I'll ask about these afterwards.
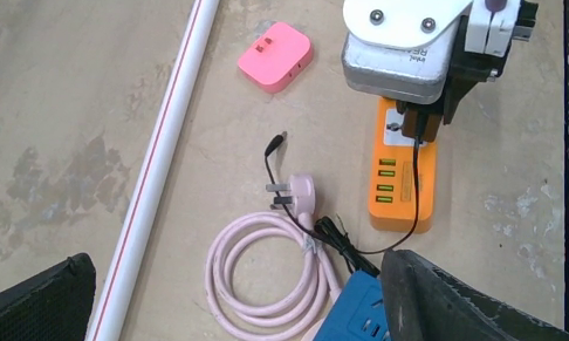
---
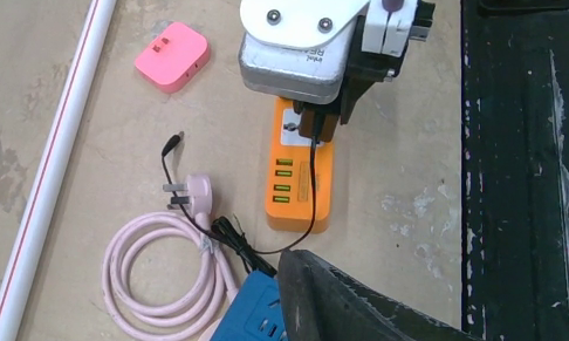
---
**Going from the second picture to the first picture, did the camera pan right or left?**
left

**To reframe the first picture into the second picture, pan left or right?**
right

